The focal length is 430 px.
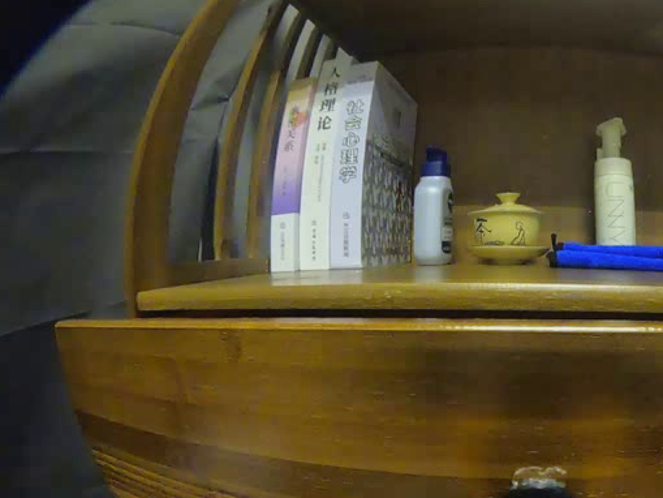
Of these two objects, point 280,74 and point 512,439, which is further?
point 280,74

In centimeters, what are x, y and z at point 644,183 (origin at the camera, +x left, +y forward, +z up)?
(-36.4, 42.2, 11.6)

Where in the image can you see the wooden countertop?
[530,290]

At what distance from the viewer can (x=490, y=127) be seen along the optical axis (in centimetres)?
51.4

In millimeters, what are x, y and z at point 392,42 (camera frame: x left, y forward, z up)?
(-41, 546, 337)

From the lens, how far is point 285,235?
0.433 metres

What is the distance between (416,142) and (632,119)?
0.284 metres

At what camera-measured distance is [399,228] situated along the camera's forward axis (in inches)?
20.10

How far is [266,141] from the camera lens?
1.406 feet

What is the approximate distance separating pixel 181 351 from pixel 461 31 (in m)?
0.533

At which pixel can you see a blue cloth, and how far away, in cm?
[628,256], 29.6 cm

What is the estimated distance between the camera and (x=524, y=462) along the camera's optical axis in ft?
0.370

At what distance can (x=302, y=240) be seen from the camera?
0.432 meters

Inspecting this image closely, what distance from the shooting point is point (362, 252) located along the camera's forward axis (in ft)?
1.345

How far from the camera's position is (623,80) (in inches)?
17.36

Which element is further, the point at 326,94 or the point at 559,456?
the point at 326,94

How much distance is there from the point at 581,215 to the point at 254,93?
410mm

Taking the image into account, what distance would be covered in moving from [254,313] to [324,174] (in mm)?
260

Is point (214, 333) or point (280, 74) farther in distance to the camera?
point (280, 74)
